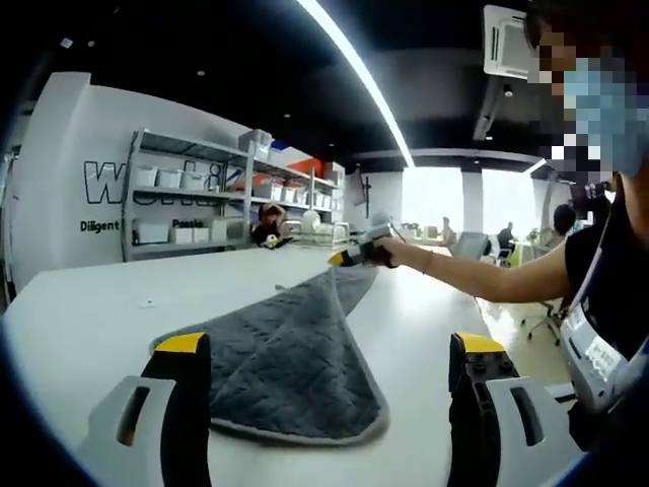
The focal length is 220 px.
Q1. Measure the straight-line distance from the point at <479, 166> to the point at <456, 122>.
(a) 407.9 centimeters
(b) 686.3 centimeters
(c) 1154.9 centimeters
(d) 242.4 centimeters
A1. (d) 242.4 centimeters

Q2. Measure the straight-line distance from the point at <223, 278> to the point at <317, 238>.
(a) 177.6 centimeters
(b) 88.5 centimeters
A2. (b) 88.5 centimeters

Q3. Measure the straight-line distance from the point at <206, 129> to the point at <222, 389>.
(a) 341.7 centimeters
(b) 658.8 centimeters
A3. (a) 341.7 centimeters

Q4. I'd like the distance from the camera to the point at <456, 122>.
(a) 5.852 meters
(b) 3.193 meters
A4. (b) 3.193 meters

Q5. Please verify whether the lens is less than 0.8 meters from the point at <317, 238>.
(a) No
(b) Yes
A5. (a) No

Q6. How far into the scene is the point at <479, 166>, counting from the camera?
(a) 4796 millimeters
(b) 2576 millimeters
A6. (a) 4796 millimeters

